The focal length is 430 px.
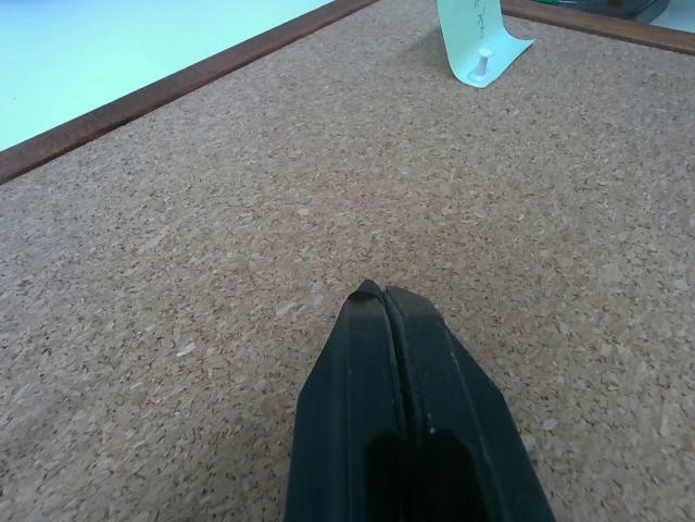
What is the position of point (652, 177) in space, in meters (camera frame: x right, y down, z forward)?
(0.097, -0.027, 0.134)

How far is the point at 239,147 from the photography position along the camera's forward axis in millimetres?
157

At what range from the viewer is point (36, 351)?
0.105 m

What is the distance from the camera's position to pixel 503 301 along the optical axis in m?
0.107

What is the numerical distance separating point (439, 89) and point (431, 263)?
96mm

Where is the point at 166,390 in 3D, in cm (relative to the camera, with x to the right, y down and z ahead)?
(-4.1, 2.9, 9.6)

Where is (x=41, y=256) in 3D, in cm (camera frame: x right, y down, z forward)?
(-9.1, -0.2, 12.6)

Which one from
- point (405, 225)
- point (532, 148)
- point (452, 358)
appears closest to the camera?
point (452, 358)

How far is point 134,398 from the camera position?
0.095 m

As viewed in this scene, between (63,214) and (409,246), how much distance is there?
112 mm

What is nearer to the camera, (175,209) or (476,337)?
(476,337)

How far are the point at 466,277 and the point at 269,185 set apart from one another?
70mm

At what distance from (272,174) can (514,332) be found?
0.300 ft

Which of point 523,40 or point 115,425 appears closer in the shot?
point 115,425

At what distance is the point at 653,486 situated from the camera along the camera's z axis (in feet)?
0.258

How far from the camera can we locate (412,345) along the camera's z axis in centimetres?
7.4

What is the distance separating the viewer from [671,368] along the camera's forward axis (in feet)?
0.306

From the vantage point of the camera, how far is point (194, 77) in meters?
0.193

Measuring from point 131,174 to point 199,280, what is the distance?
6.1 cm

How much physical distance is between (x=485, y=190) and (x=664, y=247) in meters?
0.050

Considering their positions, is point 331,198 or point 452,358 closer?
point 452,358

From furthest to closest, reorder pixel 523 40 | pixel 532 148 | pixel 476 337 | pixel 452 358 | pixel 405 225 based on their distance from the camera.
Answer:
pixel 523 40 → pixel 532 148 → pixel 405 225 → pixel 476 337 → pixel 452 358

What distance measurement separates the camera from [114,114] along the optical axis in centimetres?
17.6
